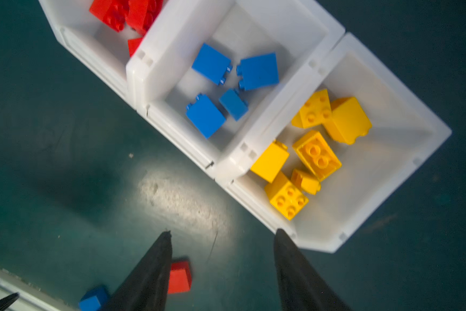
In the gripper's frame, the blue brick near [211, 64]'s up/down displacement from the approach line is seventy-two millimetres up.
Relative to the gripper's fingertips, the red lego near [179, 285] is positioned fifty-five millimetres left, one hundred ninety-seven millimetres down and eighty-four millimetres forward.
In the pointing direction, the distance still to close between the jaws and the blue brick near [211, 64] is one hundred seventy millimetres.
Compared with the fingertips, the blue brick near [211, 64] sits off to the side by eight millimetres left.
